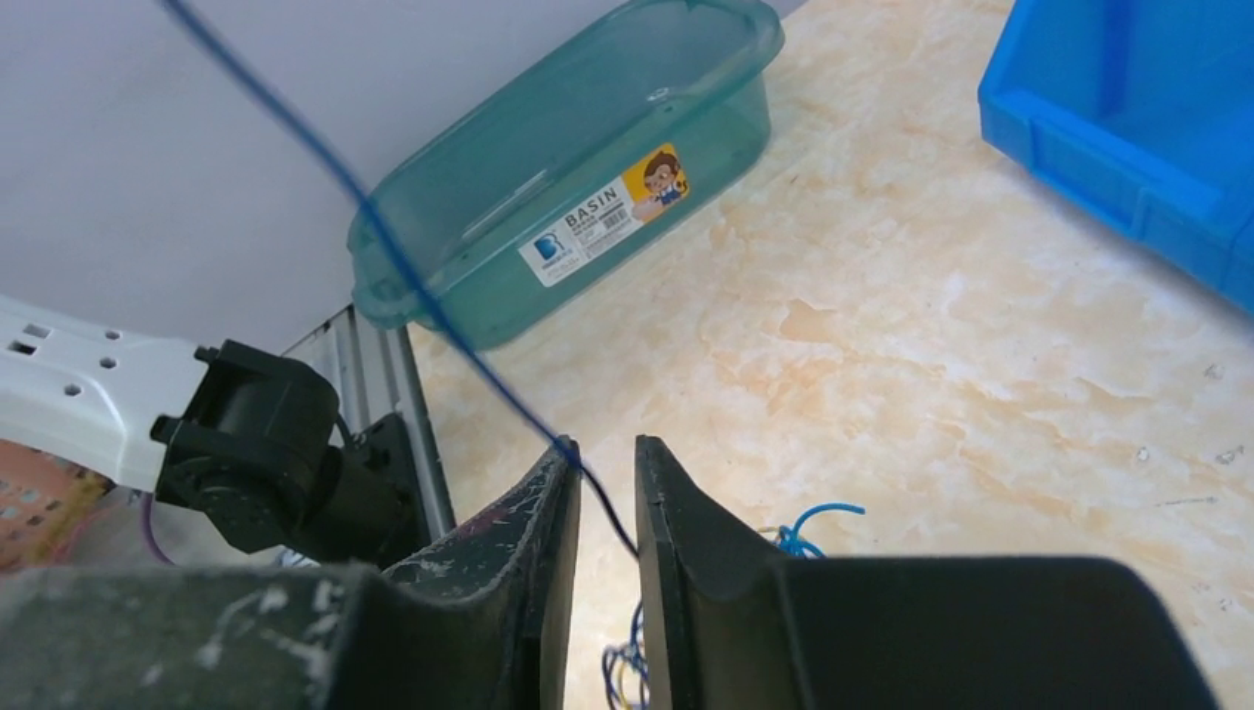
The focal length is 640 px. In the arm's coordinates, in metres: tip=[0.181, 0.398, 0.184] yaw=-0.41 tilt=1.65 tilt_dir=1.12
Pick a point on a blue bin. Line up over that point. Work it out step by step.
Blue bin: at (1117, 88)
Going straight down, the gripper lands at: (798, 678)
Gap right in the picture ≈ 0.235 m
Gap up in the picture ≈ 0.252 m
Picture right, in the arm's axes = (cos(yaw), sin(yaw)) = (cos(-0.41), sin(-0.41)) = (0.917, -0.399)
Picture up, in the arm's axes = (-sin(yaw), cos(yaw)) = (0.399, 0.917)
Move = gap right · picture right + gap up · picture up = 0.235 · (0.917, -0.399) + 0.252 · (0.399, 0.917) = (0.316, 0.137) m
Target = tip + move = (0.181, 0.398) + (0.316, 0.137) = (0.497, 0.535) m
Distance to move = √(0.316² + 0.137²) = 0.344 m
Lined up before the move (within 0.02 m)? 0.344 ≥ 0.02, so no
